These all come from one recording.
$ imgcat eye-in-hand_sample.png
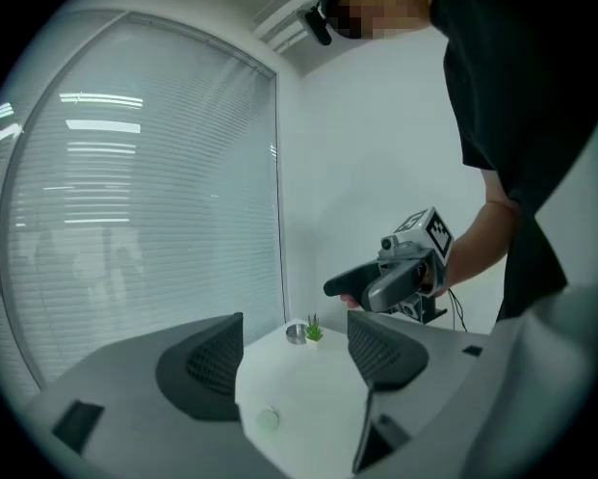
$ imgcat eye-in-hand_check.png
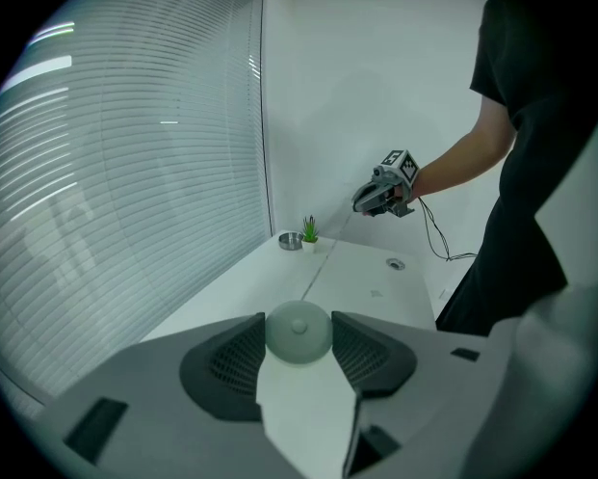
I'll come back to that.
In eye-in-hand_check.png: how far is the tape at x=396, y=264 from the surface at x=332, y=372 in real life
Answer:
15.4 inches
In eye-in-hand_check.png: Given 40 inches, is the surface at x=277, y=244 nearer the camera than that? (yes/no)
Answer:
Yes
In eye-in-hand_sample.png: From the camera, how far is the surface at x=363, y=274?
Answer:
8.4 inches
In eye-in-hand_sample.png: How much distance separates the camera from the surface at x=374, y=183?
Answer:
27.0 inches
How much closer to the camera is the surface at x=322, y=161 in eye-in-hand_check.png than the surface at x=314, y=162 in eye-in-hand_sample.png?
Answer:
6.3 inches
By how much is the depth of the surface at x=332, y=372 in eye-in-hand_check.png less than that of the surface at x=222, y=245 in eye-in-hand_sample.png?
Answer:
11.6 inches
